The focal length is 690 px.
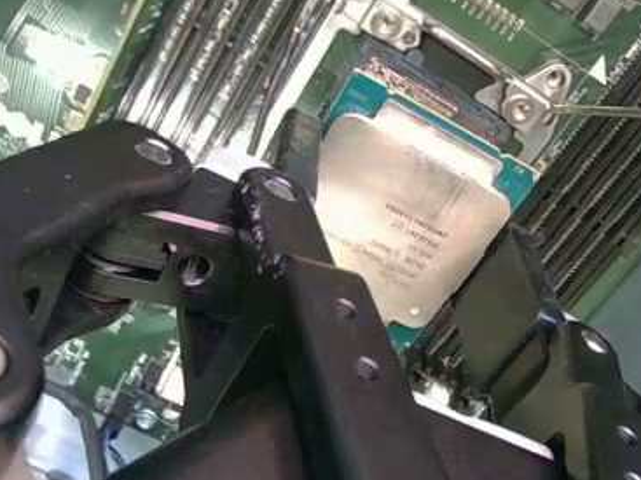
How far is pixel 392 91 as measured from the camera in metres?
0.134

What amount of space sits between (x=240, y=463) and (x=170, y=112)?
158mm

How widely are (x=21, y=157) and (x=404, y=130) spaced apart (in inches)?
2.86

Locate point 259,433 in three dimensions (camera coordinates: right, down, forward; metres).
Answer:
(-0.006, 0.020, 0.072)

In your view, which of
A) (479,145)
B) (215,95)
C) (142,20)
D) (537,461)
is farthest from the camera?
(215,95)

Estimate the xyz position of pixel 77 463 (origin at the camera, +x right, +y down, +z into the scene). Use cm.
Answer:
(-10.3, 9.5, 29.7)

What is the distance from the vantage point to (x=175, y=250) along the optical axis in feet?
0.340

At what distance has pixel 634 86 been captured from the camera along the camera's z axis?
0.647 ft

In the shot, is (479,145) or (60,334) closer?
(60,334)

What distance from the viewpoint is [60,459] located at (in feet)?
0.974

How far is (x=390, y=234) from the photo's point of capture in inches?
5.68

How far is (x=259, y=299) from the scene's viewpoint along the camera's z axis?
93 millimetres

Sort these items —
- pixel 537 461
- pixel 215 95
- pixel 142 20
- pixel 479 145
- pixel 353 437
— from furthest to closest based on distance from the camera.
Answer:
pixel 215 95
pixel 142 20
pixel 479 145
pixel 537 461
pixel 353 437

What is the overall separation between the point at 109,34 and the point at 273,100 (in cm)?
5.1

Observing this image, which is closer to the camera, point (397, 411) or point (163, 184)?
point (397, 411)

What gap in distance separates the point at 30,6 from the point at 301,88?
80 millimetres

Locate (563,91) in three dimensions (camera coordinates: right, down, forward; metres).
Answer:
(0.072, -0.044, 0.201)

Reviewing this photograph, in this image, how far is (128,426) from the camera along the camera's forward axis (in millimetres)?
268

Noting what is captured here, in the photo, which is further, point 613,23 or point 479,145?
point 613,23

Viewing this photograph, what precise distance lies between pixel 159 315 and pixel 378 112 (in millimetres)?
139

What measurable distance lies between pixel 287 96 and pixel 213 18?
1.19 inches

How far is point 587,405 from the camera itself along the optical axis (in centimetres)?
9.5

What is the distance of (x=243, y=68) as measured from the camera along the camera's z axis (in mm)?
202
